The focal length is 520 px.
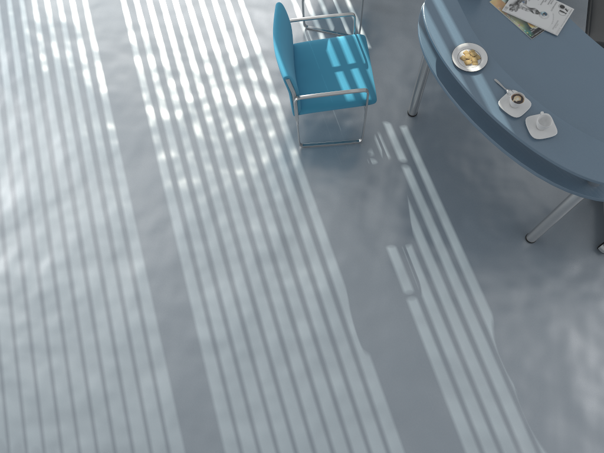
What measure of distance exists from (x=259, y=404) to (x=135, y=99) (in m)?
2.11

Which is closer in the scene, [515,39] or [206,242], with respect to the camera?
[515,39]

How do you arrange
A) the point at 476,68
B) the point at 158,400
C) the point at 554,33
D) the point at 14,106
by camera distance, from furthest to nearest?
the point at 14,106
the point at 158,400
the point at 554,33
the point at 476,68

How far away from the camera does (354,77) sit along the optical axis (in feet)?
9.75

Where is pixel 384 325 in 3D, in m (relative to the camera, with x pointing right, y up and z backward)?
(0.45, -0.55, -2.87)

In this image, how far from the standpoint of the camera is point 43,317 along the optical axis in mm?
2969

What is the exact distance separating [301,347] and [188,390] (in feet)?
2.10

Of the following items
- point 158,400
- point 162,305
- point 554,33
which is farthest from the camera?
point 162,305

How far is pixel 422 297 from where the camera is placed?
292 cm

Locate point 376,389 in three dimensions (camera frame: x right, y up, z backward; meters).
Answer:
(0.39, -0.86, -2.75)

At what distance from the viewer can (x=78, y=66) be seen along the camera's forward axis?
358cm

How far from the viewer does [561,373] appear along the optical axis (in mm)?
2742

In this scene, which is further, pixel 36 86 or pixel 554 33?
pixel 36 86

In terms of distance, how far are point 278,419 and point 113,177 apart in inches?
69.7

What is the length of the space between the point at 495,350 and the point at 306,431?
109 cm

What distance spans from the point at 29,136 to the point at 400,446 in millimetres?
2930

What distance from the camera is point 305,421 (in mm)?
2713

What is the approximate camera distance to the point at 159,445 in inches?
106

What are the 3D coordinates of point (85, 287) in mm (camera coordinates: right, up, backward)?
(-1248, -352, -3020)

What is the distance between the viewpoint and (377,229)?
3070 millimetres

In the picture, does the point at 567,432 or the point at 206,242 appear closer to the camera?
the point at 567,432

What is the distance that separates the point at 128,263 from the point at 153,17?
5.94 ft

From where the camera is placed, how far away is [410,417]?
2.70 meters
